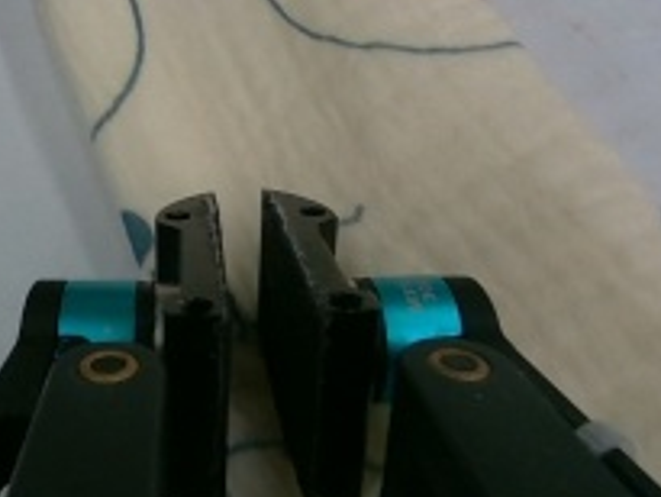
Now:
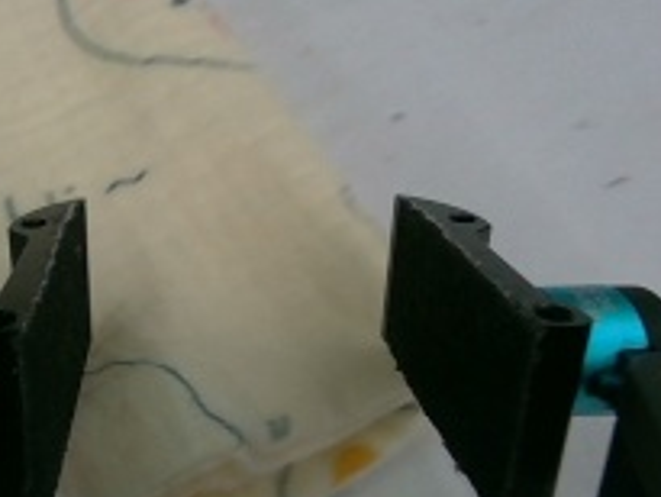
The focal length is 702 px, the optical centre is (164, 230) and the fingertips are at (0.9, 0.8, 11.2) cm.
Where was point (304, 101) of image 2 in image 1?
[578, 92]
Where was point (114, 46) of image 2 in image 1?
[326, 22]
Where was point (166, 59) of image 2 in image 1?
[394, 37]
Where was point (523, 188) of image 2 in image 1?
out of view
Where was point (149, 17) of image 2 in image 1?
out of view
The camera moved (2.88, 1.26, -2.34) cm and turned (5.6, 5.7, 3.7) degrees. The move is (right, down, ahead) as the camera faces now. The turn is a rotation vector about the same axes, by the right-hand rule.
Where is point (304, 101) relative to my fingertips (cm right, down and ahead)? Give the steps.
In image 1: (578, 92)
Lens distortion: small
Without the rotation = (578, 92) rotated by (-5.6, -5.7, -3.7) degrees = (477, 145)
Shift in x = 477 - 304 = 173 px
Pixels from centre = 477 - 164 = 313 px
Depth = (focal length · move right - pixels from centre · move ahead) / shift = (702 · 2.88 - 313 · (-2.34)) / 173 = (2021.76 - (-732.42)) / 173 = 2754.18 / 173 = 15.9 cm
Right of the camera = (x - centre x) · depth / focal length = (304 - 164) · 15.9 / 702 = 3.2 cm
Down from the camera = (y - centre y) · depth / focal length = (101 - 230) · 15.9 / 702 = -2.9 cm
Offset = (right, down, depth) - fingertips = (3.2, -2.9, 15.9) - (0.9, 0.8, 11.2) = (2.3, -3.7, 4.7) cm
Between the fingers? no
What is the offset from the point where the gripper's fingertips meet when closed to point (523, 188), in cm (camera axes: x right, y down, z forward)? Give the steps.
In image 1: out of view, so can't triangulate
Depth by eye ≈ 14.1 cm
Right of the camera = (x - centre x) · depth / focal length = (523 - 164) · 14.1 / 702 = 7.2 cm
Down from the camera = (y - centre y) · depth / focal length = (188 - 230) · 14.1 / 702 = -0.8 cm
Offset = (right, down, depth) - fingertips = (7.2, -0.8, 14.1) - (0.9, 0.8, 11.2) = (6.3, -1.6, 2.9) cm
Between the fingers? no
